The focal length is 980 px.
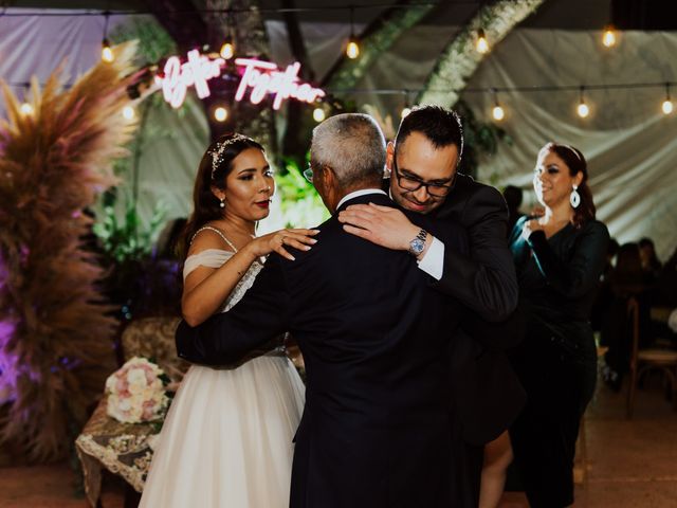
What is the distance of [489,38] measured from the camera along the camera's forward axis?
936cm

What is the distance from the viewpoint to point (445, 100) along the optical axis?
9844mm

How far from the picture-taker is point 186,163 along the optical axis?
35.9 ft

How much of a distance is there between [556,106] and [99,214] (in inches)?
205

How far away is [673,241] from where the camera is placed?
1110 centimetres

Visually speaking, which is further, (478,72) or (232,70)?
(478,72)

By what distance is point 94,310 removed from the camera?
19.9 ft

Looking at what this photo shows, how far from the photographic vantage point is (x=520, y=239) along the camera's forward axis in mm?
4418

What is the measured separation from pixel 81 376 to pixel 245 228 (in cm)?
304

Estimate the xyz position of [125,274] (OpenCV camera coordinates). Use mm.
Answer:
(-1619, 157, 7445)

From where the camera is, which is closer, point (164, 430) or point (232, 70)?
point (164, 430)

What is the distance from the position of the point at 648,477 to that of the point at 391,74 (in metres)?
6.18

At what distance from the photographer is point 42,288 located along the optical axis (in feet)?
19.2

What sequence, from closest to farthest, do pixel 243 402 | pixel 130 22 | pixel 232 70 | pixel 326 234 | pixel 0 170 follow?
pixel 326 234, pixel 243 402, pixel 0 170, pixel 232 70, pixel 130 22

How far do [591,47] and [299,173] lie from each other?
160 inches

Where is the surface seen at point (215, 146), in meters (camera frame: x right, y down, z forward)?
(-0.42, -0.36, 3.31)

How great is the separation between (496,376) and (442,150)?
32.0 inches

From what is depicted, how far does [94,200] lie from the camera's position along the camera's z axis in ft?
20.2

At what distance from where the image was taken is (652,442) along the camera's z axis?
6.79 metres

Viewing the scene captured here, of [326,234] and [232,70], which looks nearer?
[326,234]

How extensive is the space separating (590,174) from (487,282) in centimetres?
896

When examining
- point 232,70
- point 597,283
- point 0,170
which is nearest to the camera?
point 597,283

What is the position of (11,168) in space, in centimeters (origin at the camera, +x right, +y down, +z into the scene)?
(-193, -50, 577)
